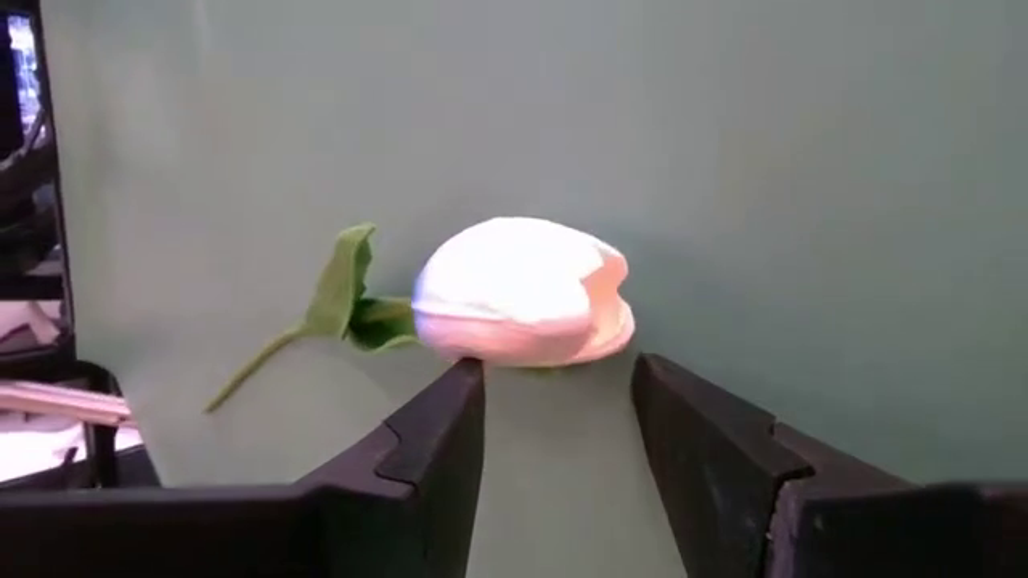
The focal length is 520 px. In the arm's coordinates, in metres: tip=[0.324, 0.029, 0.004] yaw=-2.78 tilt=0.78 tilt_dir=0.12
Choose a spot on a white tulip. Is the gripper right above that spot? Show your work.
White tulip: at (522, 293)
Spot straight below the gripper: (608, 363)
Gap right in the image ≈ -0.003 m
Gap up in the image ≈ 0.019 m
Image right, in the arm's axes = (cos(yaw), sin(yaw)) = (cos(-2.78), sin(-2.78)) = (-0.935, -0.354)
Image up, in the arm's axes = (-sin(yaw), cos(yaw)) = (0.354, -0.935)
Move = gap right · image right + gap up · image up = -0.003 · (-0.935, -0.354) + 0.019 · (0.354, -0.935) = (0.010, -0.017) m
Goal = tip + move = (0.324, 0.029) + (0.010, -0.017) = (0.334, 0.012) m
Distance to move = √(0.010² + (-0.017)²) = 0.01972 m
Lined up (within 0.02 m)? 0.01972 < 0.02, so yes
